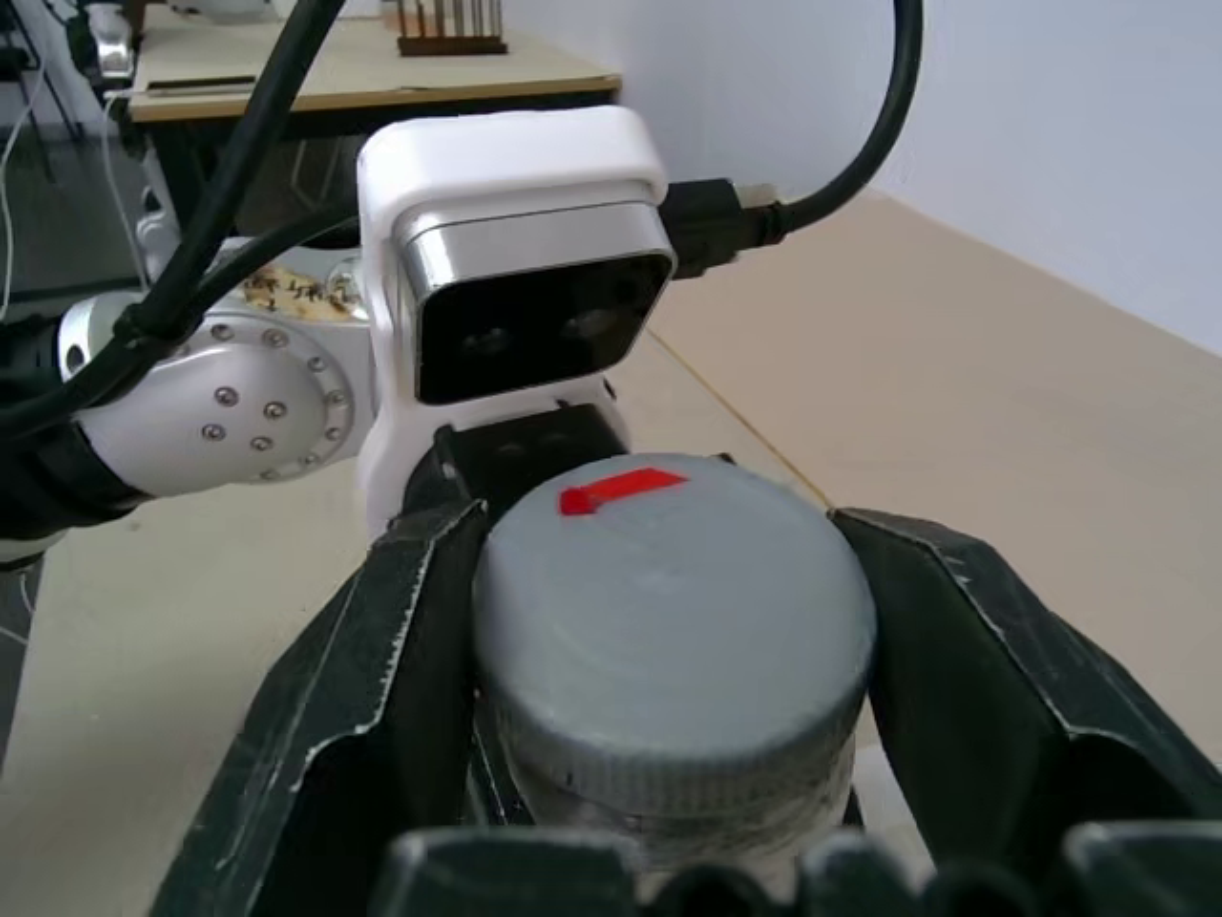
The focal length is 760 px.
how wide would u say the round grey ribbed screw lid at <669, 621> is
A: 0.043m
B: 0.027m
Answer: A: 0.043m
